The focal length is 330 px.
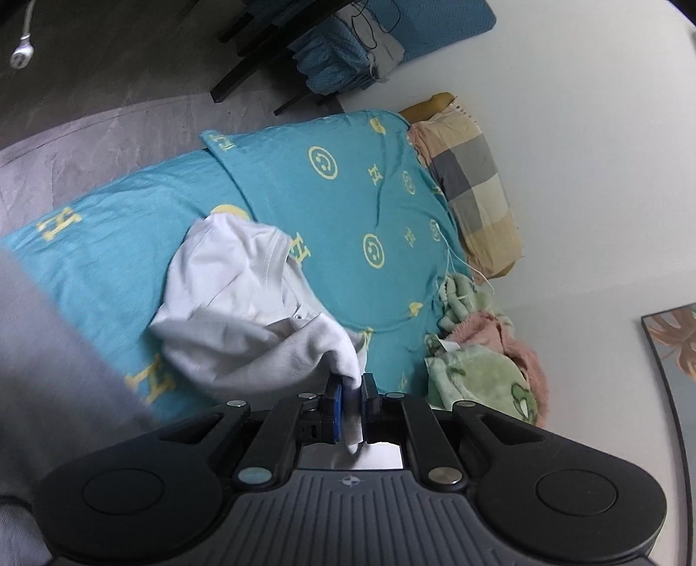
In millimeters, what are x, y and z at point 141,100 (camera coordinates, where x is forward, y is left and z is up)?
(636, 592, 572)

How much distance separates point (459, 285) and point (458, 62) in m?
0.975

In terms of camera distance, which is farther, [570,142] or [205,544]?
[570,142]

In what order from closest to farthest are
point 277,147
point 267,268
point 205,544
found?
point 205,544
point 267,268
point 277,147

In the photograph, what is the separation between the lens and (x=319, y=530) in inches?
1.81

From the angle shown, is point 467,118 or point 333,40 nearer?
point 333,40

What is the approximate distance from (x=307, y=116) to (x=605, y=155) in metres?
1.345

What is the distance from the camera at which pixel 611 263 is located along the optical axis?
1225 millimetres

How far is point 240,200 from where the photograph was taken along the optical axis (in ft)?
1.328

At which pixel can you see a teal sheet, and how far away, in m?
[331, 205], 0.573 m

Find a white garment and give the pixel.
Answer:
[244,305]

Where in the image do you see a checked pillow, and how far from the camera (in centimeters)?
[474,192], 112.4 centimeters

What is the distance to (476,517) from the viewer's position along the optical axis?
0.047 meters

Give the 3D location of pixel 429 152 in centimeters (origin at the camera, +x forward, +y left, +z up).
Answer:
(103.5, -27.3, 53.4)

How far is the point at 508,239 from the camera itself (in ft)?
4.113

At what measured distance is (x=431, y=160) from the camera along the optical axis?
1040 millimetres

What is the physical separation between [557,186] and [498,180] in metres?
0.324

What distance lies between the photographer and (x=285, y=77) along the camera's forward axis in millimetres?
1155

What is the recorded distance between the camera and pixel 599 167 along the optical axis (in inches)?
40.68

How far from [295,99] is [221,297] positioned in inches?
41.88
